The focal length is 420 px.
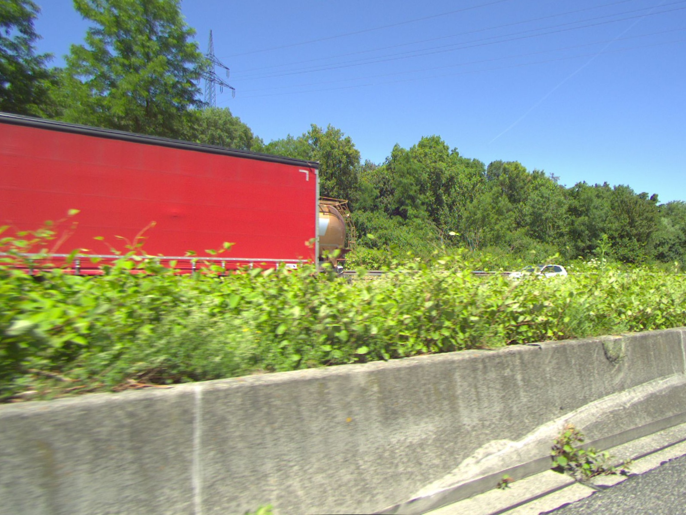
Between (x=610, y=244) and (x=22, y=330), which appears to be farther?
(x=610, y=244)

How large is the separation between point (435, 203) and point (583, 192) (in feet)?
83.7

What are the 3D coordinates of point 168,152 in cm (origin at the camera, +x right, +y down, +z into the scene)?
(-410, -237, 1013)

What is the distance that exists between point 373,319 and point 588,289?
2.75 meters

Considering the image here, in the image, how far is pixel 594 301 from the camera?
406 centimetres

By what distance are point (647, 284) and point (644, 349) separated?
1.42 meters

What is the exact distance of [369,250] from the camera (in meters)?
3.68

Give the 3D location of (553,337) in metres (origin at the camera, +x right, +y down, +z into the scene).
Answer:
(1.92, 0.70, 3.77)

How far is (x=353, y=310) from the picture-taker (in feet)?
9.68

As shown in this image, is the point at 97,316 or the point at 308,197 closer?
the point at 97,316

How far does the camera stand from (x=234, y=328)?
255 centimetres

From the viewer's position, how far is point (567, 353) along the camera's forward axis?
11.6ft

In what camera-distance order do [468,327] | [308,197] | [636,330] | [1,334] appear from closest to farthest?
1. [1,334]
2. [468,327]
3. [636,330]
4. [308,197]

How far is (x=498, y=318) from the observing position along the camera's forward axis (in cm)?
349

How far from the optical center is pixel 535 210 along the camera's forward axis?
51.2m

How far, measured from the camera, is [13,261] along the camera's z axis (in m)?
2.56

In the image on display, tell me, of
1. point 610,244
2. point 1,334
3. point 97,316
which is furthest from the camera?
point 610,244

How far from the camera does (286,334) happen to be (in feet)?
9.10

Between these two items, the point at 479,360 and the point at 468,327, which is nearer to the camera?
the point at 479,360

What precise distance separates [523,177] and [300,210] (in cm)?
7644

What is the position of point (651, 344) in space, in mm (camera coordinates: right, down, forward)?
(3166, 858, 4205)

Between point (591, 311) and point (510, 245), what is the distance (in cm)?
4083

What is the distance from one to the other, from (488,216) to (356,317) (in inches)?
1784
